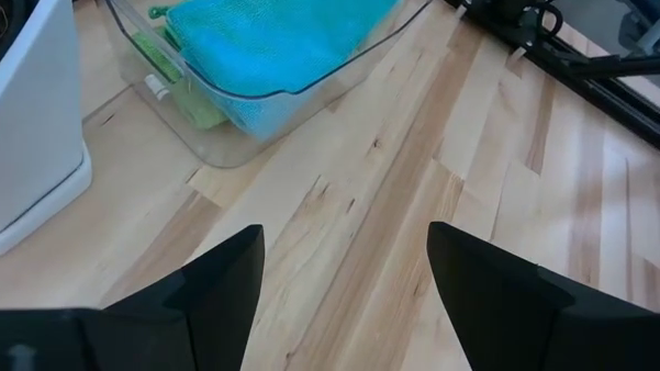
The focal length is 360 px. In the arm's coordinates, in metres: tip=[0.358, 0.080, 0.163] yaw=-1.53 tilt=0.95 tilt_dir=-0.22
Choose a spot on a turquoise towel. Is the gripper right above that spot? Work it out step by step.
Turquoise towel: pixel (268, 32)
Spot straight below the gripper: (245, 326)
Gap right in the image ≈ -0.015 m, ignoring height (the point only appears right of the landing spot because of the viewpoint)
Gap up in the image ≈ 0.218 m
Image right, in the arm's axes = (cos(yaw), sin(yaw)) = (cos(-1.53), sin(-1.53)) = (0.041, -0.999)
Image up, in the arm's axes = (-sin(yaw), cos(yaw)) = (0.999, 0.041)
Move = gap right × image right + gap up × image up = -0.015 × (0.041, -0.999) + 0.218 × (0.999, 0.041) = (0.217, 0.024) m
Target = tip + move = (0.358, 0.080) + (0.217, 0.024) = (0.575, 0.104) m
Length of the move = √(0.217² + 0.024²) = 0.218 m
Lined up (within 0.02 m)? 0.218 ≥ 0.02, so no
